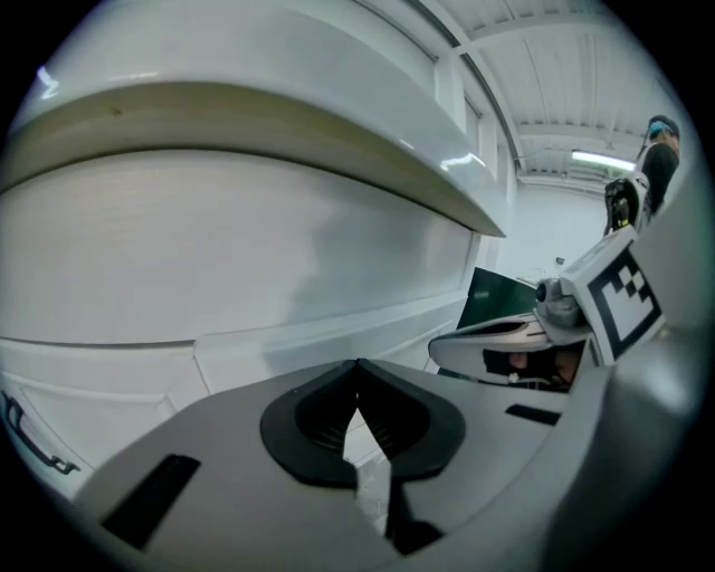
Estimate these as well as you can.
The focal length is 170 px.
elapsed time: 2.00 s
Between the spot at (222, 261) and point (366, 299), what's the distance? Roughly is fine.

About 0.09 metres

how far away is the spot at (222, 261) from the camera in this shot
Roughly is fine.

About 0.06 metres

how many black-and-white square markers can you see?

there's one black-and-white marker.

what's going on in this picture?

a fisheye view from a gripper shows its grey and black fingers in front of white cabinetry, with another device bearing a printed marker and part of a person off to the right.

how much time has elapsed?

2.00 s

